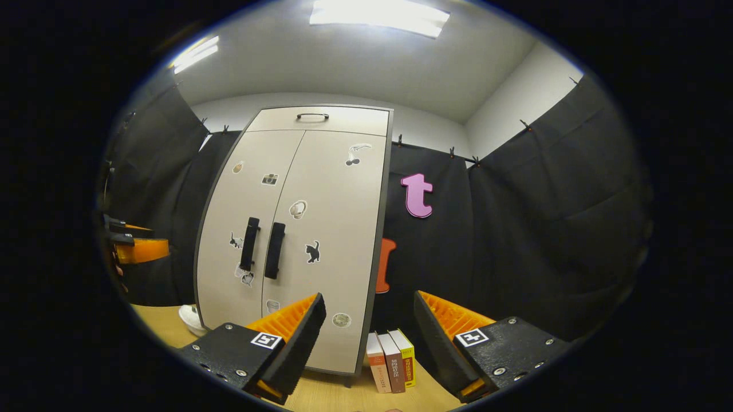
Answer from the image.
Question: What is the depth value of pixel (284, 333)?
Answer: The camera depth at pixel (284, 333) is 2.9 inches.

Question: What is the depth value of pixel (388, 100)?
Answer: The camera depth at pixel (388, 100) is 91.2 inches.

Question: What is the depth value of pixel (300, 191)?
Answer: The camera depth at pixel (300, 191) is 17.6 inches.

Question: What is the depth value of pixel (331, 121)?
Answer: The camera depth at pixel (331, 121) is 21.2 inches.

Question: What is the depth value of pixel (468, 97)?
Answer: The camera depth at pixel (468, 97) is 71.3 inches.

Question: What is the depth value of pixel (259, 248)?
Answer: The camera depth at pixel (259, 248) is 15.5 inches.

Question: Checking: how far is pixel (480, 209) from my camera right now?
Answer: Pixel (480, 209) lies at roughly 38.4 inches from the camera.

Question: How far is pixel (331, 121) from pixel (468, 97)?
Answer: The 3D distance between pixel (331, 121) and pixel (468, 97) comes to 97.7 inches.

